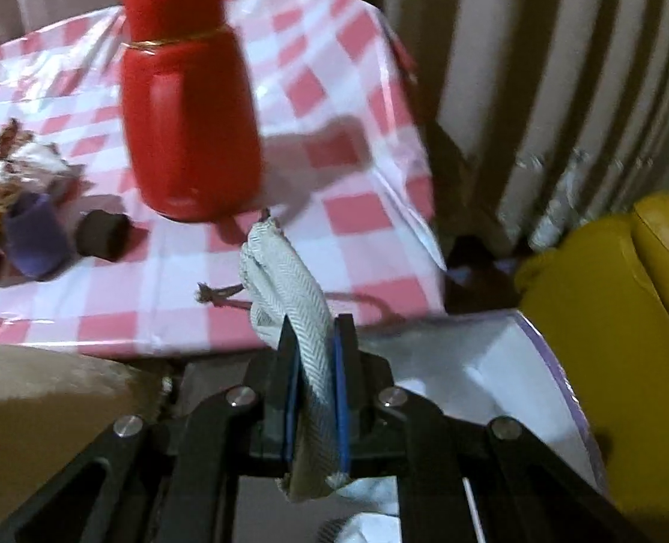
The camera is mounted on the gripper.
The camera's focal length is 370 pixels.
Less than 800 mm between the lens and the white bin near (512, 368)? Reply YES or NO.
YES.
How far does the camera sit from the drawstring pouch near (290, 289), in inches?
4.6 in.
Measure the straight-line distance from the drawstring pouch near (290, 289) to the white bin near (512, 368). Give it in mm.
306 mm.
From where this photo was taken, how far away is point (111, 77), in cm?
51.8 cm.
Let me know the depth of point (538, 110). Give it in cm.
66.7 cm.
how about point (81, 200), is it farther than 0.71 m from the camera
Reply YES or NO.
NO.
